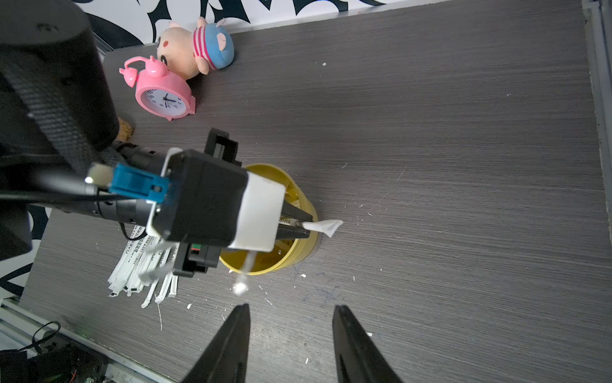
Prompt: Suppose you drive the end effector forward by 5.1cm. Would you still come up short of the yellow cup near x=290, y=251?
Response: yes

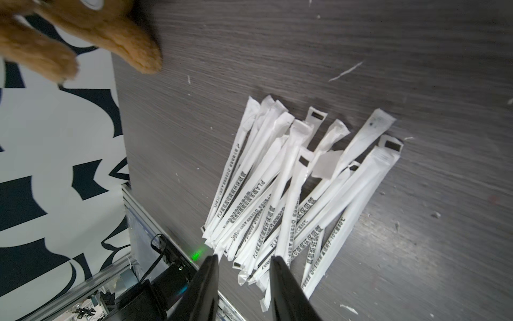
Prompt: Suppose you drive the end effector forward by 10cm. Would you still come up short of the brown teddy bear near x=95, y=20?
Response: yes

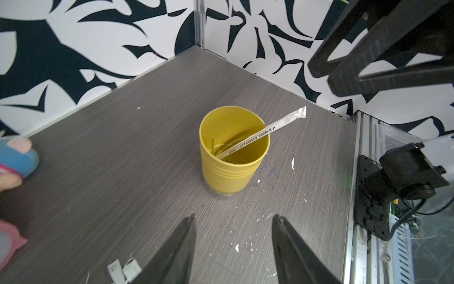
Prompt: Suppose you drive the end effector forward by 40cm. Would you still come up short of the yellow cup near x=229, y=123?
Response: no

